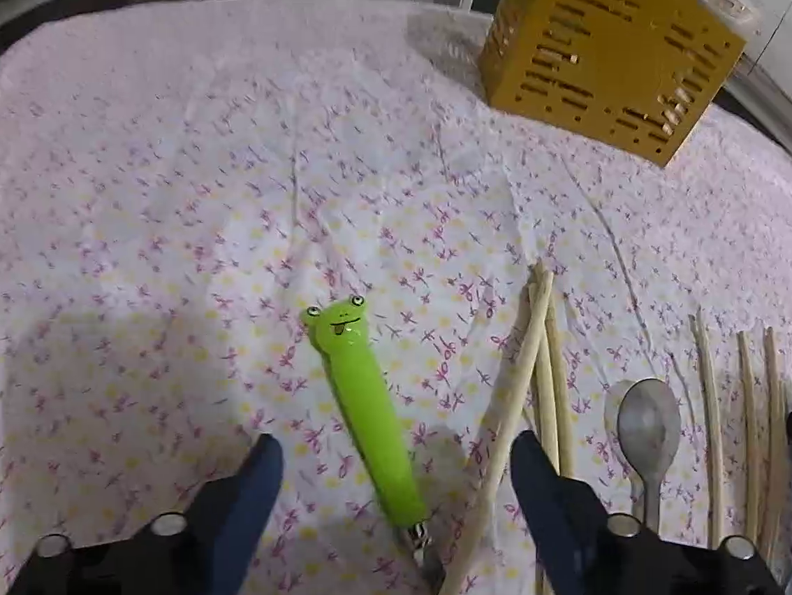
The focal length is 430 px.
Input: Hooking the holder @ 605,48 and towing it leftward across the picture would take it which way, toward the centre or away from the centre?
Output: toward the centre
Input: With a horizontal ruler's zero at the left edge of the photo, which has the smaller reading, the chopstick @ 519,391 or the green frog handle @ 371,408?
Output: the green frog handle
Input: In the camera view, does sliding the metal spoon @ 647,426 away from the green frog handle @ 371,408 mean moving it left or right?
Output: right
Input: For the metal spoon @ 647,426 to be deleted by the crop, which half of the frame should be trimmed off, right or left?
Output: right
